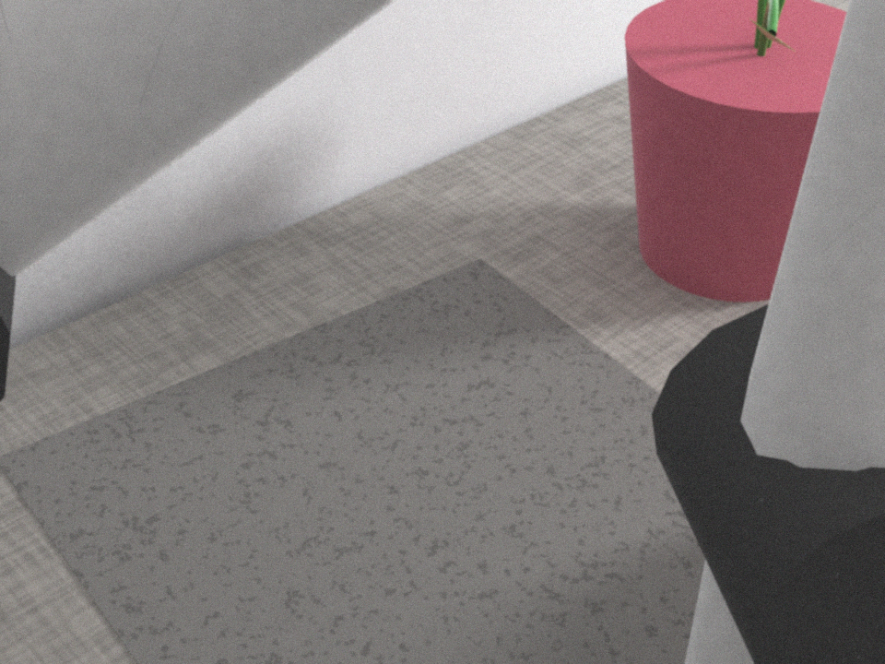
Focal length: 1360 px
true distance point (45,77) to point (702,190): 449 mm
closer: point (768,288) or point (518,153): point (768,288)
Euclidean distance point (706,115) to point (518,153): 202 mm
